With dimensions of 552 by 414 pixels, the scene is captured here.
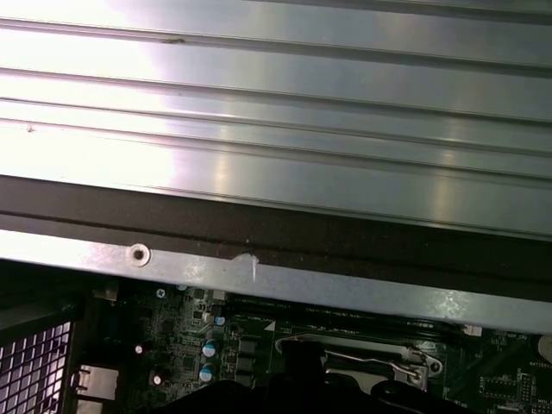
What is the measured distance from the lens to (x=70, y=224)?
0.074 metres

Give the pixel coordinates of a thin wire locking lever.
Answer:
[364, 358]

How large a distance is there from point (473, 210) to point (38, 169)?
0.315 meters

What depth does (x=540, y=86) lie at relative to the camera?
0.736 ft

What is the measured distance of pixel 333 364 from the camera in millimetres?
207

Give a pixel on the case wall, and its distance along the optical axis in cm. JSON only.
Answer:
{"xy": [276, 285], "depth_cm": 7.1}

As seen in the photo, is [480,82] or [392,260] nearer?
[392,260]

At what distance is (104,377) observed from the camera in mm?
190

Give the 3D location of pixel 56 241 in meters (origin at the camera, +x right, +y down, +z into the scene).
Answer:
(-0.048, 0.006, 0.074)

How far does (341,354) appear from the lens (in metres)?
0.209

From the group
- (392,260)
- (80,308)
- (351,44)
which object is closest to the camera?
(392,260)

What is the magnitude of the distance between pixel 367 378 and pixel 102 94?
27.0cm

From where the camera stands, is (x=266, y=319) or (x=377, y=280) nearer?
(x=377, y=280)

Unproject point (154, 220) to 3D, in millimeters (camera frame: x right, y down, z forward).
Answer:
(-25, 2, 72)

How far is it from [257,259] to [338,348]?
0.538 ft

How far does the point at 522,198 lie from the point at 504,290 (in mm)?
185

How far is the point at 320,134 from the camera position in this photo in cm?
24.0

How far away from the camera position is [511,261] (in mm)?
67

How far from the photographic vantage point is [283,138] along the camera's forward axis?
0.243 metres
